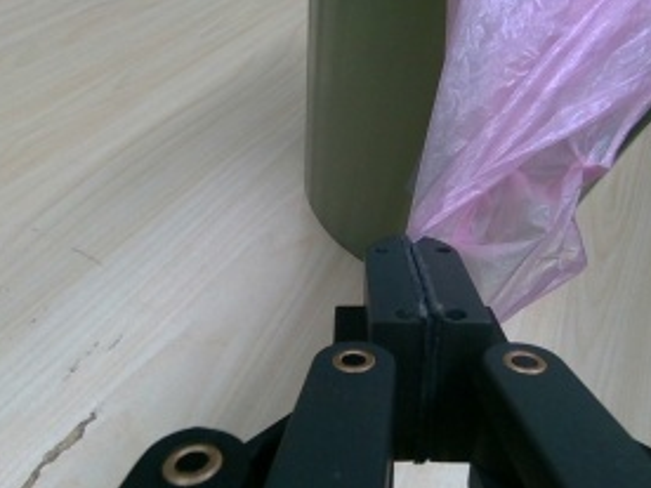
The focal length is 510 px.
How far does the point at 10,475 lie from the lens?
0.204 metres

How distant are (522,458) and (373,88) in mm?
178

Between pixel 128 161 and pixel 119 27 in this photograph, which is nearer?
pixel 128 161

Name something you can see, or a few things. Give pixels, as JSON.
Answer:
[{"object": "film", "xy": [505, 163]}]

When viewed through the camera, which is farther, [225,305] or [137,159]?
[137,159]

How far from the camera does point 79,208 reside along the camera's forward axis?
11.60 inches

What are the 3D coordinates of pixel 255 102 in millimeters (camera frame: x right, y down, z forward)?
(-51, -105, 384)

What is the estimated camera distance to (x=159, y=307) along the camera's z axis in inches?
10.25

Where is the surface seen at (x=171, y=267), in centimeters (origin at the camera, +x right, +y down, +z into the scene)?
(-8.1, 1.3, 27.7)

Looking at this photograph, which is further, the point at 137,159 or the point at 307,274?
the point at 137,159

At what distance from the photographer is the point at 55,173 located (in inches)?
12.21

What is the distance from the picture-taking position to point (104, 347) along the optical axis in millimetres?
243

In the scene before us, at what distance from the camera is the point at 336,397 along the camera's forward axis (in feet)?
0.213

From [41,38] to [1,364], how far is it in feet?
0.910

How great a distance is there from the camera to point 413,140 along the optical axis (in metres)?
0.222

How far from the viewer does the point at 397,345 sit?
0.268 feet

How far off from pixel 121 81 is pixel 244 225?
164mm

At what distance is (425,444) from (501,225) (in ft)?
0.268
